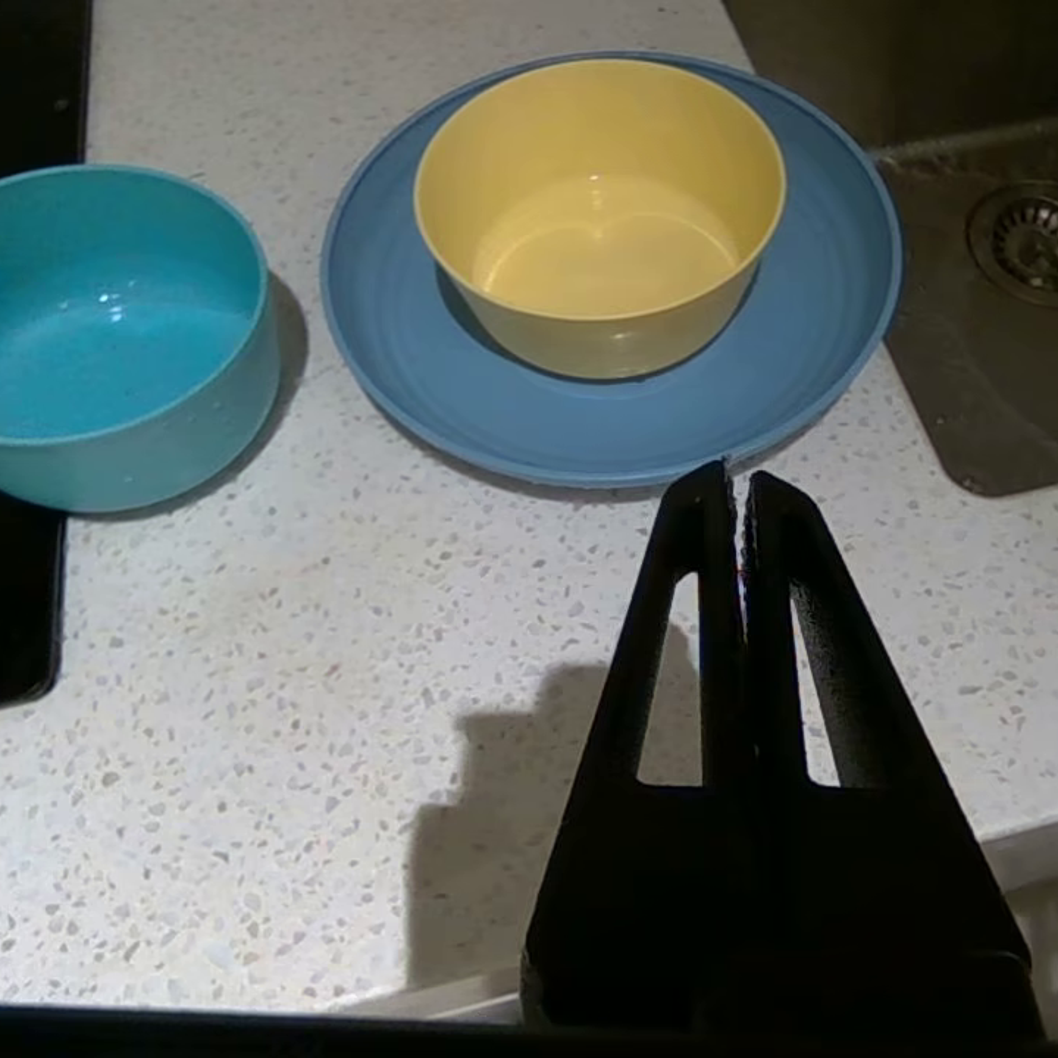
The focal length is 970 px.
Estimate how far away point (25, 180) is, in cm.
31.9
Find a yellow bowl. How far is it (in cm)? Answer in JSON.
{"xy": [597, 196], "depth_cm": 37.9}
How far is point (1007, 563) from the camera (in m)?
0.32
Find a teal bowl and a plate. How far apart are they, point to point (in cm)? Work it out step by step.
Teal bowl: pixel (62, 310), depth ≈ 34.6 cm
Plate: pixel (545, 428), depth ≈ 33.4 cm
Difference in the image plane ≈ 18.3 cm
Depth difference = 34.6 − 33.4 = 1.2 cm
Straight-line distance = √(difference in the image plane² + depth difference²) = √(18.3² + 1.2²) = 18.3 cm
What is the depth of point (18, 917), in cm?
26.2
